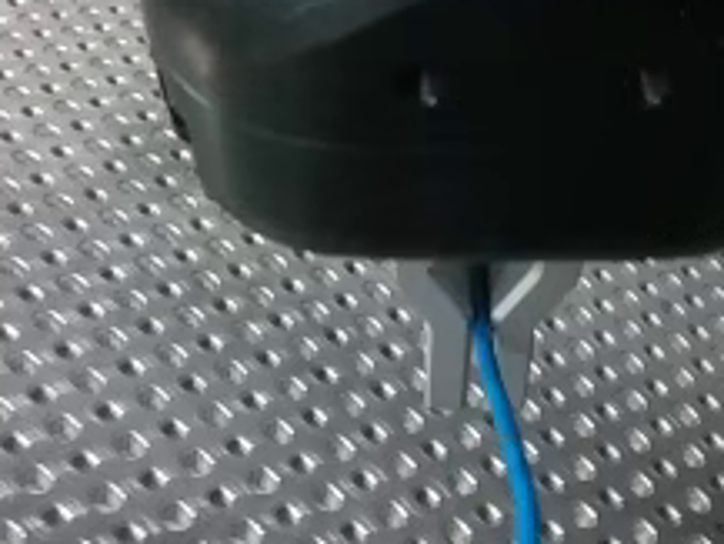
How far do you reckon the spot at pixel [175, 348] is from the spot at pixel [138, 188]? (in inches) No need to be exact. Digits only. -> 3
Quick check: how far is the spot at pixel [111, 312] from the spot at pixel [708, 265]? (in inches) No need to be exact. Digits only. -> 10
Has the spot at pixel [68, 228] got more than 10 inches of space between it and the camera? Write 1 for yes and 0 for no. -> 1
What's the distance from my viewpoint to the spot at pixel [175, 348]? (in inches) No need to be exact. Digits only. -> 13
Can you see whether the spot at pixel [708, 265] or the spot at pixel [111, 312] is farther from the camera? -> spot at pixel [708, 265]
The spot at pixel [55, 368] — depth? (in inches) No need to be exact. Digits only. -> 13
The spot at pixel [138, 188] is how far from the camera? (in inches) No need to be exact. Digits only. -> 16
